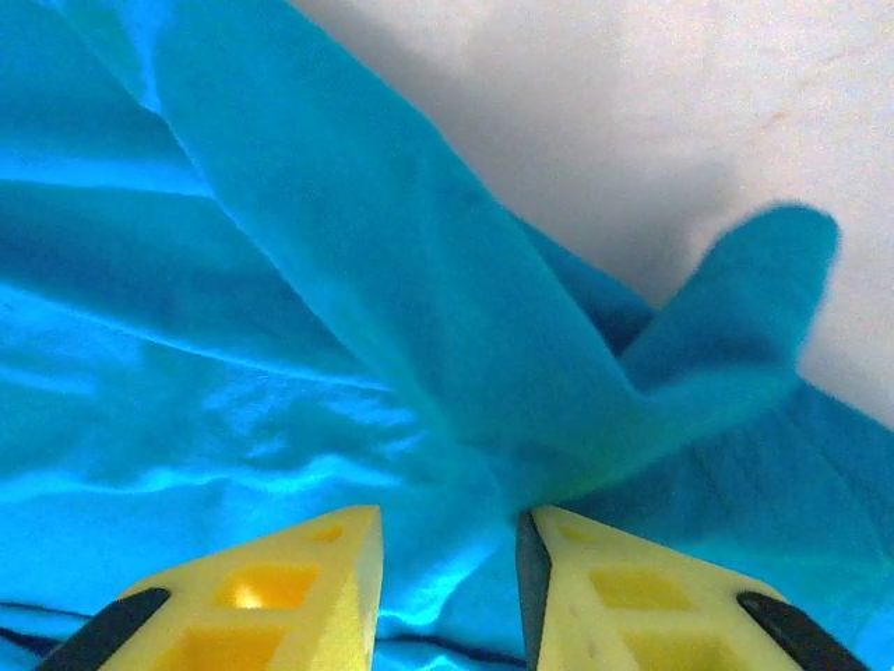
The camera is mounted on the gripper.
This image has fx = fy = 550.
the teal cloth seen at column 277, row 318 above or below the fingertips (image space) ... above
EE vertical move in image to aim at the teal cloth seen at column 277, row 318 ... up
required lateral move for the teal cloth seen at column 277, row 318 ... left
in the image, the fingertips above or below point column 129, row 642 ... above
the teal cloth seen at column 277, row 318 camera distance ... 13.5 centimeters
